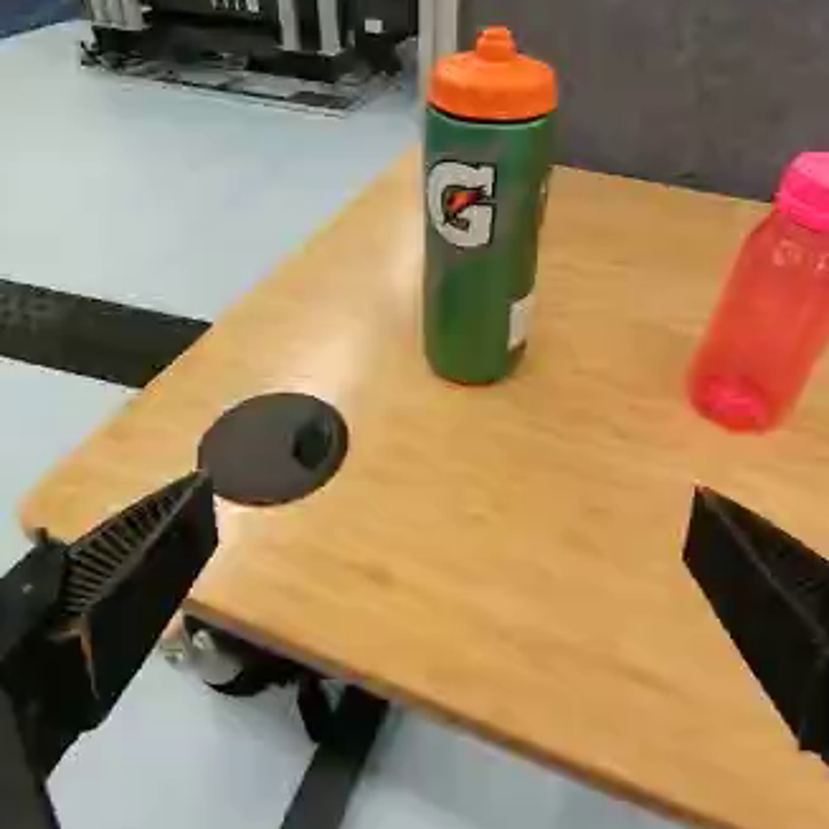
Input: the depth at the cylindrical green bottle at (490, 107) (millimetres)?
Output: 306
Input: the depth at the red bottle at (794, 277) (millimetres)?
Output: 338
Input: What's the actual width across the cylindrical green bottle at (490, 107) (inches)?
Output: 2.7
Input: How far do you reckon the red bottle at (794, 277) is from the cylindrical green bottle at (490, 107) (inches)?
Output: 7.7
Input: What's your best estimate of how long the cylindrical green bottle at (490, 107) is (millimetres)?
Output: 220
